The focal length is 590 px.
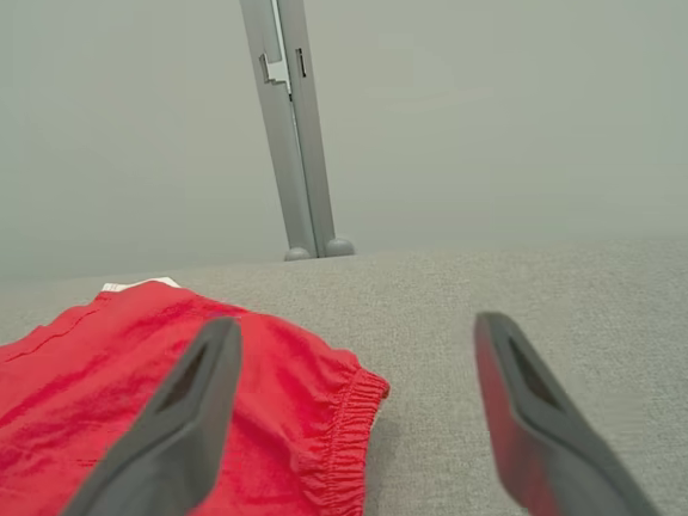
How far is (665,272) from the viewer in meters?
0.418

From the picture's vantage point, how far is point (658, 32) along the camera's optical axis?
2.212 feet

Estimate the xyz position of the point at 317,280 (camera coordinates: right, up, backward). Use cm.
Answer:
(-2.0, -1.8, -46.4)

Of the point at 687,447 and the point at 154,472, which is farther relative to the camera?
the point at 687,447

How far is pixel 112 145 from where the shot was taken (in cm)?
76.2

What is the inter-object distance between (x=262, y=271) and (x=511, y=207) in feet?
1.353

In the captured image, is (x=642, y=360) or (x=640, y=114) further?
(x=640, y=114)

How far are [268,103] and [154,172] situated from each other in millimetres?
179

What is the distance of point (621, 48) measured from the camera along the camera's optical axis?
0.683 m

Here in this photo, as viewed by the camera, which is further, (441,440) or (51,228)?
(51,228)

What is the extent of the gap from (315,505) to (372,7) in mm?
590

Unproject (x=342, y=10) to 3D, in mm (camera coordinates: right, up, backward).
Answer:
(0, 284, -687)

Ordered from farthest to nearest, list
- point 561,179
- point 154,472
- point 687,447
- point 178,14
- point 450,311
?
1. point 561,179
2. point 178,14
3. point 450,311
4. point 687,447
5. point 154,472

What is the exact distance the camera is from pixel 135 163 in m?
0.770

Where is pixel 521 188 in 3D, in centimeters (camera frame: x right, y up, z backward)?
(23.1, 8.9, -76.5)

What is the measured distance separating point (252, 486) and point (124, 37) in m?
0.619

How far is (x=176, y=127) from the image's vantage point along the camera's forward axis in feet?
2.451

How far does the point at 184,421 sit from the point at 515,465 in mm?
47

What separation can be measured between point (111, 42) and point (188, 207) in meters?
0.218

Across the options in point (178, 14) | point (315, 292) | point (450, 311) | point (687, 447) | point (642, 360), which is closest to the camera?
point (687, 447)

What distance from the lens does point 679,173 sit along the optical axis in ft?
2.440

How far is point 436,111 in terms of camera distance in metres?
0.729

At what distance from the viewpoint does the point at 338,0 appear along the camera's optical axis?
0.682 metres
